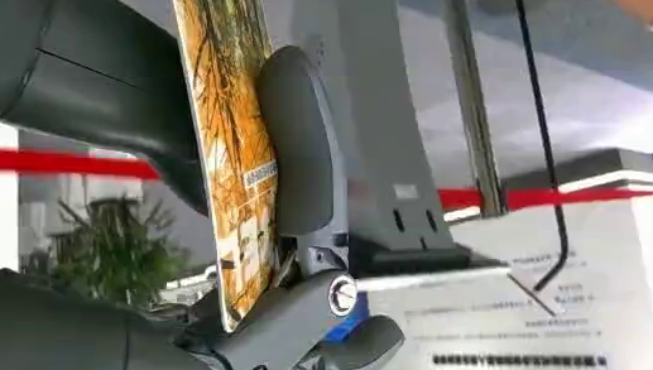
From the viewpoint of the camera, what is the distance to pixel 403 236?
1.052m

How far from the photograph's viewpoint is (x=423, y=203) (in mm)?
1130

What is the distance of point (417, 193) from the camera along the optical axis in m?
1.134

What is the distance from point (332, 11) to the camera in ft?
3.972

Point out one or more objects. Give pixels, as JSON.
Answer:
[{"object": "card", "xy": [230, 85]}]

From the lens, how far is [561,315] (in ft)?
15.926
